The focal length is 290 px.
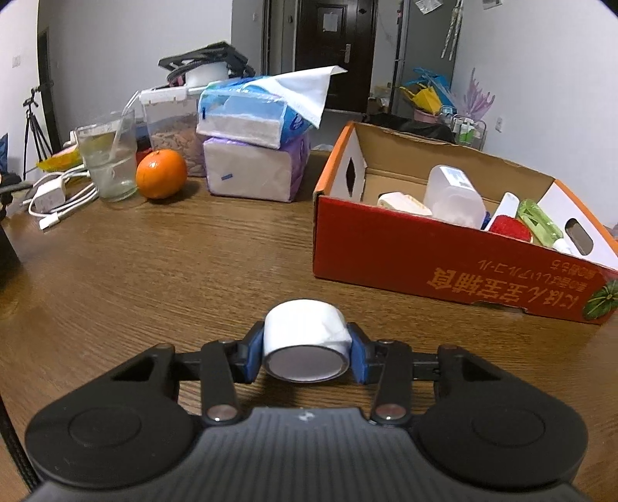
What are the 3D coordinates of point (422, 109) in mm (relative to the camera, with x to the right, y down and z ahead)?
(1007, -1294, 2150)

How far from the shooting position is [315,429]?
0.05 metres

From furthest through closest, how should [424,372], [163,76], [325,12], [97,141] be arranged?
[325,12]
[163,76]
[97,141]
[424,372]

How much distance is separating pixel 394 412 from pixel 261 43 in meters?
3.60

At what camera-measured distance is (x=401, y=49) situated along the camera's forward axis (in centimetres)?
210.9

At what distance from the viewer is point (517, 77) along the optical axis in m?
1.06

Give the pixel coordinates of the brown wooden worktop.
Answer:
(155,270)

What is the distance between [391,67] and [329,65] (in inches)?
37.45

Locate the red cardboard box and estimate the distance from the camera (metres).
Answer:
(444,263), 0.187 metres

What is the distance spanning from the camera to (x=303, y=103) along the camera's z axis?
28.6 centimetres

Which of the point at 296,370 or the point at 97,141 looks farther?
the point at 97,141

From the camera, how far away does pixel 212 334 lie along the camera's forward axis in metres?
0.18

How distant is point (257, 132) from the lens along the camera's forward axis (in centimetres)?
26.6

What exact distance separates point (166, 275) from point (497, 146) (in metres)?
1.85

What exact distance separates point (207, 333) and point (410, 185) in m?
0.32

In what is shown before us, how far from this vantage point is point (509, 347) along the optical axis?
6.88 inches

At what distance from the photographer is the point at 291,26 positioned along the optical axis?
3291 millimetres

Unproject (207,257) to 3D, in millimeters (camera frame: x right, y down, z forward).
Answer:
(-86, 0, 240)

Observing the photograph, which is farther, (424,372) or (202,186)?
(202,186)
